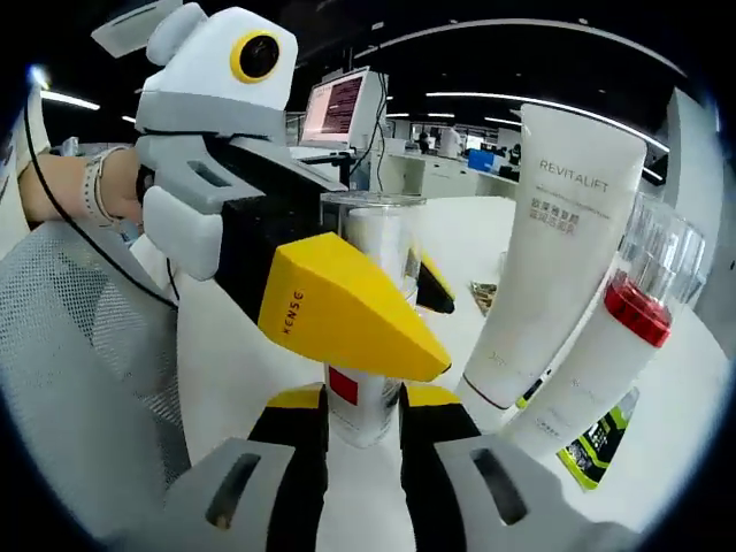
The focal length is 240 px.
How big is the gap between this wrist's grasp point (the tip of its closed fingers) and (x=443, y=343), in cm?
9.8

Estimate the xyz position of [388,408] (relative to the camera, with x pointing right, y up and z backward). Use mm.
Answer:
(10, -56, -93)

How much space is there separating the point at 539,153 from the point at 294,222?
3.92 inches

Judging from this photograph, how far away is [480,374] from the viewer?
12.3 cm

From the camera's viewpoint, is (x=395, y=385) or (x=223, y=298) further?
(x=223, y=298)

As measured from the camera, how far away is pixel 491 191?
2352 mm

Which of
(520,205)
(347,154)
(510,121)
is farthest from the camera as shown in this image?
(510,121)

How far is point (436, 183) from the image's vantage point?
2642mm

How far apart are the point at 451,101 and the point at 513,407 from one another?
5844 millimetres

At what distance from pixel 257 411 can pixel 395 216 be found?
15.7 cm

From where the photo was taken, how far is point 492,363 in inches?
4.49

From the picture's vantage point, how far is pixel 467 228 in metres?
0.488

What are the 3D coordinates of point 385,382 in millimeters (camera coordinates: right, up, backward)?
(8, -40, -86)

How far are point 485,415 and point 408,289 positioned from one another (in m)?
0.116

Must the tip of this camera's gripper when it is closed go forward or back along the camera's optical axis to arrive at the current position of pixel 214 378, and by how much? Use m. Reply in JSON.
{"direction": "forward", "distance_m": 0.028}

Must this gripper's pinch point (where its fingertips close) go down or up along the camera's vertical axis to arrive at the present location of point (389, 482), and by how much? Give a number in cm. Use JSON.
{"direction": "down", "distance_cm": 6.4}

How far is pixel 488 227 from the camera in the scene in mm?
513

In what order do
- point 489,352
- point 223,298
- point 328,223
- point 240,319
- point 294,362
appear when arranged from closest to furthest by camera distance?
point 328,223 → point 489,352 → point 294,362 → point 240,319 → point 223,298

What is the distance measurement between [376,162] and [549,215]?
375.8cm

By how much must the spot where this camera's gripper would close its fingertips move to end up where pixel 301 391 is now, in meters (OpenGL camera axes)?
(-0.038, 0.007, 0.035)

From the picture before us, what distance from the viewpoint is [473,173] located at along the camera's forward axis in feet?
7.166

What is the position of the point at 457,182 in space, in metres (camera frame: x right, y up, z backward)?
(1.014, 1.036, -2.391)

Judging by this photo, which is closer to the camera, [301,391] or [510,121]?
[301,391]

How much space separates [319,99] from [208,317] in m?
0.748

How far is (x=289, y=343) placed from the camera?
0.180 ft

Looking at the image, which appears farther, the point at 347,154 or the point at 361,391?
the point at 347,154

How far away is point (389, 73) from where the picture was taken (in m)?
3.505
